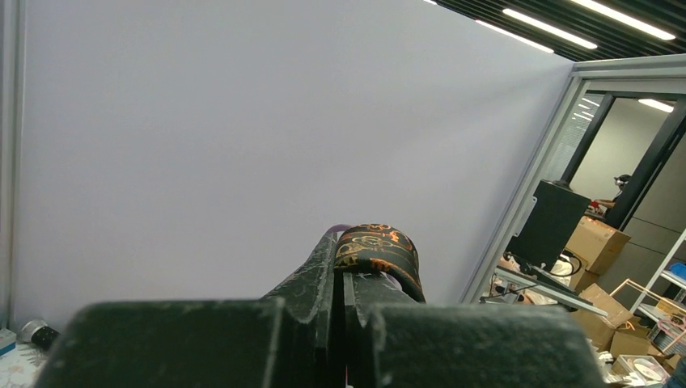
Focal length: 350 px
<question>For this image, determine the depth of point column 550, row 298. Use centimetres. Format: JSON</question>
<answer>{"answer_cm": 104.6}</answer>
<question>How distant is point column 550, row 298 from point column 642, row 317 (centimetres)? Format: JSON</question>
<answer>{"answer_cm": 325.3}</answer>
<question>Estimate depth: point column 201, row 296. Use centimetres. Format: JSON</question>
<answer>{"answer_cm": 81.4}</answer>
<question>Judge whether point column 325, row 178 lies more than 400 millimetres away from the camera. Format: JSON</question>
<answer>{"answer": true}</answer>
